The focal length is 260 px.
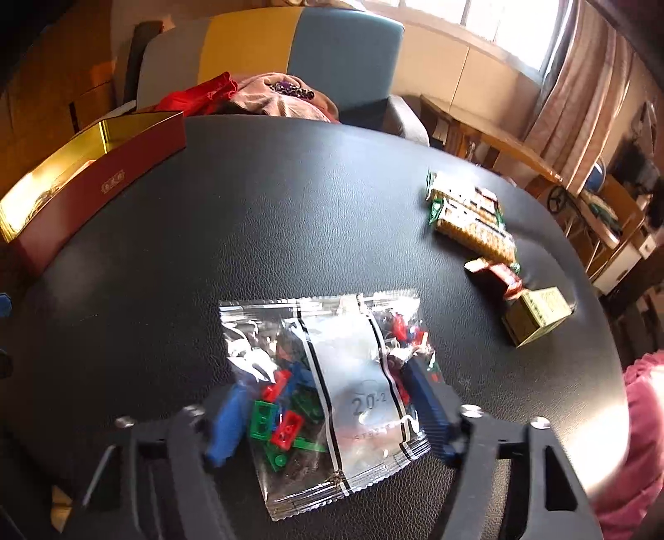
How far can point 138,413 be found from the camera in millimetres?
98

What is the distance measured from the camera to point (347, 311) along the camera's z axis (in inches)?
4.97

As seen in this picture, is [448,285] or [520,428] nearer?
[520,428]

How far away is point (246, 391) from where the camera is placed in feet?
0.318

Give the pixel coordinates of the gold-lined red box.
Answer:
[62, 183]

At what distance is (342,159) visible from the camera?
0.937 ft

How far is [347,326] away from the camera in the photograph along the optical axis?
4.71 inches

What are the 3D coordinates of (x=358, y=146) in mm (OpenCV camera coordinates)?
(40, -209, 323)

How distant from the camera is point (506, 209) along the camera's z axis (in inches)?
11.94

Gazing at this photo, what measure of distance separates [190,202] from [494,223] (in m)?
0.315

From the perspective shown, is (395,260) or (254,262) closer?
(254,262)

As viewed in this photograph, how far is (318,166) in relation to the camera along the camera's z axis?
0.266m

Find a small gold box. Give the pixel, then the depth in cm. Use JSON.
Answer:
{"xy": [535, 316], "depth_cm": 14.3}

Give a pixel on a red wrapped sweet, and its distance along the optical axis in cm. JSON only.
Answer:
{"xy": [494, 276], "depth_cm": 18.3}

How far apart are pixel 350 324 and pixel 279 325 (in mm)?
33

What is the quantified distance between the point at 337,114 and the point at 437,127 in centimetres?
55.4

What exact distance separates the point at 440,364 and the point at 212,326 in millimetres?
140

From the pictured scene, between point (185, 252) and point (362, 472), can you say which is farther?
point (185, 252)

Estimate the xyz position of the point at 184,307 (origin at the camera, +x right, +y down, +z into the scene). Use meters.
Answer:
(-0.091, 0.010, 0.141)

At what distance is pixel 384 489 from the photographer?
3.85 inches
